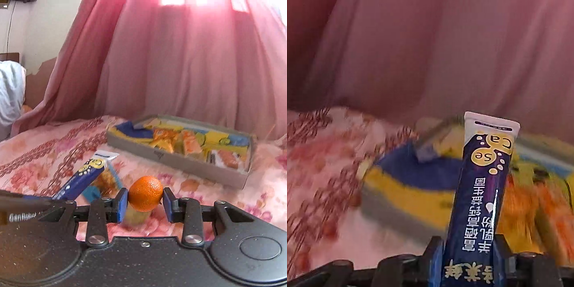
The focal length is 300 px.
> Is the dark blue stick sachet @ (482,197) farther from the camera than the grey tray @ (399,209), or is it the other way around?
the grey tray
> Which one's nearer, the spot at (547,244) or the spot at (406,21)?
the spot at (547,244)
> Camera-to-spot at (364,33) range?
475 mm
